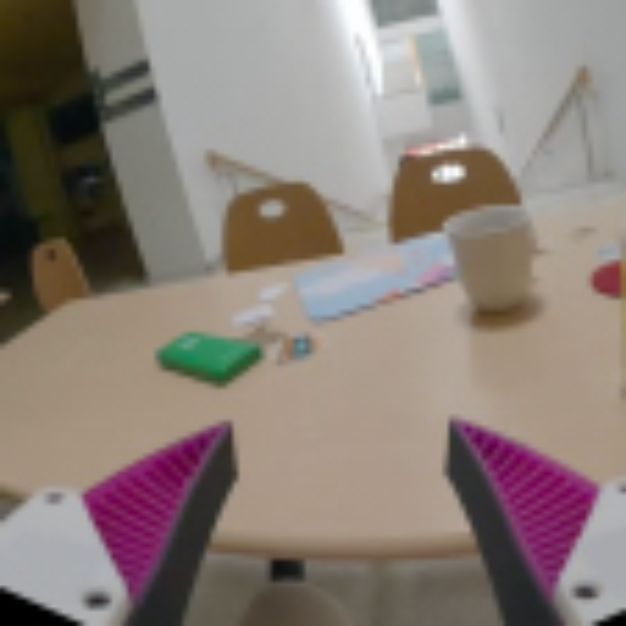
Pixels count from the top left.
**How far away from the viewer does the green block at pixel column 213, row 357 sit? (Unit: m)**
Approximately 0.541 meters.

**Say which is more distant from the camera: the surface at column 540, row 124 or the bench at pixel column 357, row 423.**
The surface at column 540, row 124.

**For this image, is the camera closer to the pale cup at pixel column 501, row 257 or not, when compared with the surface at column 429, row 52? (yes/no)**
Yes.

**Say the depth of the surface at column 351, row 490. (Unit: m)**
Approximately 0.323 meters.

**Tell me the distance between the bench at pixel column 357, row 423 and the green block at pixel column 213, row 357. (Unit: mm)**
Approximately 213 millimeters.

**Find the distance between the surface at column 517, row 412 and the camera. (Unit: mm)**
Approximately 340 millimeters.

